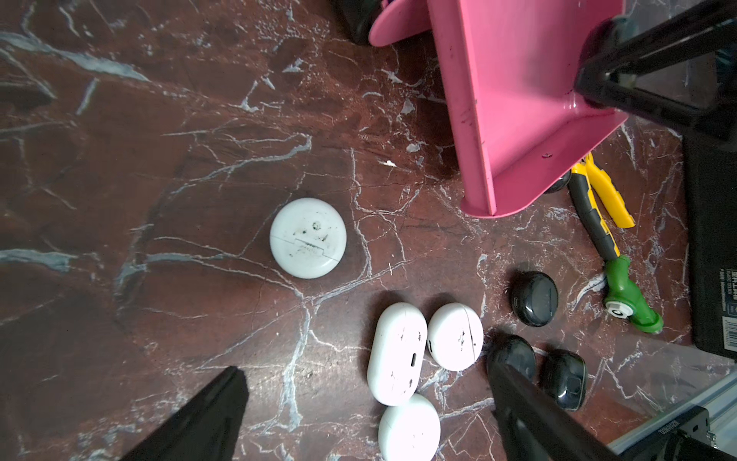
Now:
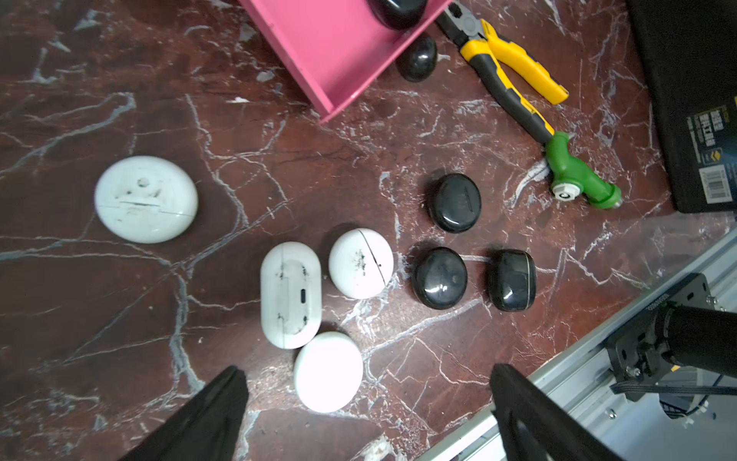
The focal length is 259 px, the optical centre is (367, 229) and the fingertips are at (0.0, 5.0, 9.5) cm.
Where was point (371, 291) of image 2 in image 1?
[461, 366]
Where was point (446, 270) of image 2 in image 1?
[523, 361]
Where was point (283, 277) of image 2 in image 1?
[402, 339]
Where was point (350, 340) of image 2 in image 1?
[433, 407]
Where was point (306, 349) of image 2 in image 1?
[399, 408]
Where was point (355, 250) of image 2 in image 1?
[459, 326]
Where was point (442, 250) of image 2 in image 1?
[518, 339]
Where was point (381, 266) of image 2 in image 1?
[475, 345]
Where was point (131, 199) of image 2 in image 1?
[304, 238]
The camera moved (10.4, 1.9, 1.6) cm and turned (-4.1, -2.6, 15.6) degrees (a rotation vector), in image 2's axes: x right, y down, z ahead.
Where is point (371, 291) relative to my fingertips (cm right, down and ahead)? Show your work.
Match in image 1: (461, 366)
Lens distortion: small
Without the rotation = (461, 366) rotated by (4.1, 2.6, -15.6) degrees = (502, 315)
Parallax in x = 502 - 371 = 131 px
Pixels from centre = 502 - 367 = 135 px
Depth = (focal length · move right - pixels from centre · move ahead) / parallax = (259 · 10.4 - 135 · 1.6) / 131 = (2693.6 - 216) / 131 = 2477.6 / 131 = 18.9 cm
Right of the camera ≈ 0.3 cm
Down from the camera ≈ 4.2 cm
Offset = (right, down, depth) - fingertips = (0.3, 4.2, 18.9) - (0.0, 5.0, 9.5) = (0.3, -0.8, 9.4) cm
Would closing now pinch that exact spot? no
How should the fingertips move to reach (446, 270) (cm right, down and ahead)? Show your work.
Match in image 1: (523, 361)
Lens distortion: small
Without the rotation = (523, 361) rotated by (4.1, 2.6, -15.6) degrees = (563, 295)
Parallax in x = 563 - 446 = 117 px
Pixels from centre = 563 - 367 = 196 px
Depth = (focal length · move right - pixels from centre · move ahead) / parallax = (259 · 10.4 - 196 · 1.6) / 117 = (2693.6 - 313.6) / 117 = 2380 / 117 = 20.3 cm
Right of the camera ≈ 6.2 cm
Down from the camera ≈ 3.0 cm
Offset = (right, down, depth) - fingertips = (6.2, 3.0, 20.3) - (0.0, 5.0, 9.5) = (6.2, -2.0, 10.8) cm
Would closing now pinch that exact spot? no
